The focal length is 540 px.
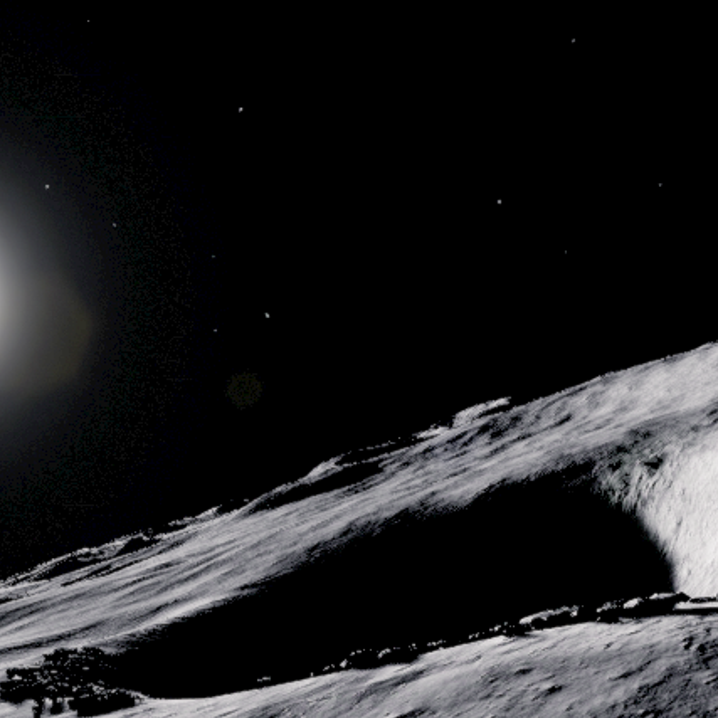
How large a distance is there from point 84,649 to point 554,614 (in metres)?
57.3

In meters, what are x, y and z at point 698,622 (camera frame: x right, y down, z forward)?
(10.08, 7.99, 15.78)

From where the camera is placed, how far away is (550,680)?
13.9 metres

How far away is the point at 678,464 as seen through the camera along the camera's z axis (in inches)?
3122

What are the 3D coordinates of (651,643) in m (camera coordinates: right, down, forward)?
(8.17, 8.08, 14.72)

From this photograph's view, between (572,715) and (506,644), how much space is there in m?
5.99

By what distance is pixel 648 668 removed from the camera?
13368 millimetres

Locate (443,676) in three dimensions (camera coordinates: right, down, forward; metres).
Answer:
(2.58, 9.96, 15.87)

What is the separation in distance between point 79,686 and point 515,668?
36196 millimetres

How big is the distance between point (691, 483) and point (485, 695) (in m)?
73.7

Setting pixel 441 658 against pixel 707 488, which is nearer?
pixel 441 658

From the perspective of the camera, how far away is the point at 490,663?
52.4ft

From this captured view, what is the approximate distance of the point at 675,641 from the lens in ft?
47.6

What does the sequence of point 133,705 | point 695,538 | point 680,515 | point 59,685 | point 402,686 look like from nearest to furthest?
1. point 402,686
2. point 133,705
3. point 59,685
4. point 695,538
5. point 680,515

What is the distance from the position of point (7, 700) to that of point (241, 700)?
80.5ft

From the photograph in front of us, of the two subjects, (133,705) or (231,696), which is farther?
(133,705)

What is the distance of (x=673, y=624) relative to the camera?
16.1 metres

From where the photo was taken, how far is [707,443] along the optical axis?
79534 mm

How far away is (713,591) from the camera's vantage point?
188 ft

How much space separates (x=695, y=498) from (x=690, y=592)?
15369 mm

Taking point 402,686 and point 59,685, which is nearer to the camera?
point 402,686

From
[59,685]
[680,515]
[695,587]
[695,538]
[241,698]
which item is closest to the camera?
[241,698]

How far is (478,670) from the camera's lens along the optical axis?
15618 millimetres
